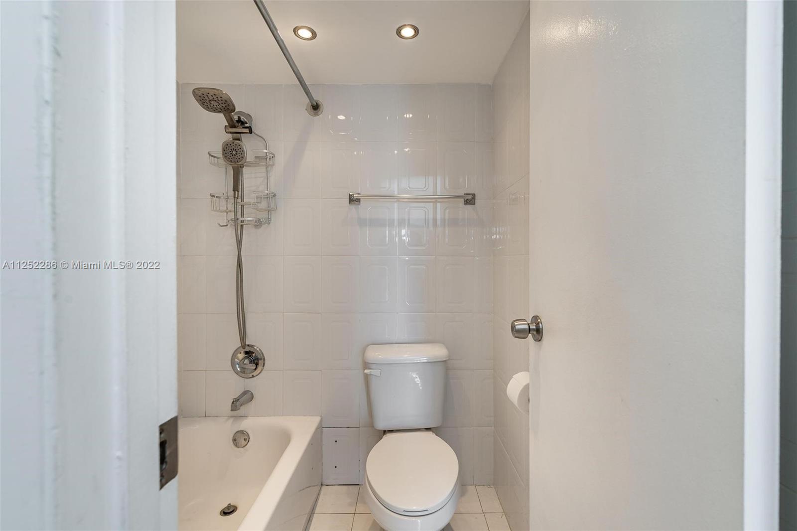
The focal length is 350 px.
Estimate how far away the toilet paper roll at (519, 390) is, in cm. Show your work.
Edge pixels: (523, 371), (521, 412)
Physical size ≈ 12.9 cm
Apparent size = √((523 - 521)² + (412 - 371)²) = 41 px
Depth = focal length · physical size / apparent size = 350 · 12.9 / 41 = 110.1 cm
